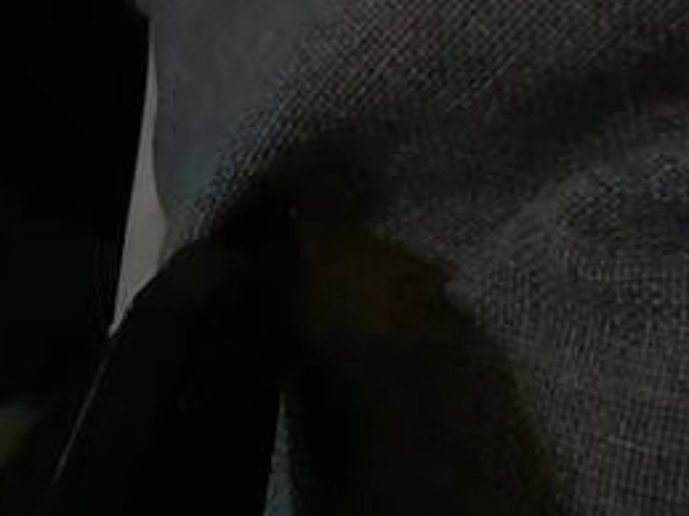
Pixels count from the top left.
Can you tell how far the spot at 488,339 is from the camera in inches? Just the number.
3.9

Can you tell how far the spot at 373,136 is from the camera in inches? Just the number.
4.0

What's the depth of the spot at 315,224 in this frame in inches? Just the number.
4.3

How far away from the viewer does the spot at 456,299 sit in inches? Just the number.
4.0

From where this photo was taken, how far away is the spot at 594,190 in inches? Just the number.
3.7

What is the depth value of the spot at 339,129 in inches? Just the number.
4.0

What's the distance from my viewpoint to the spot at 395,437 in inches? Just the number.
4.0

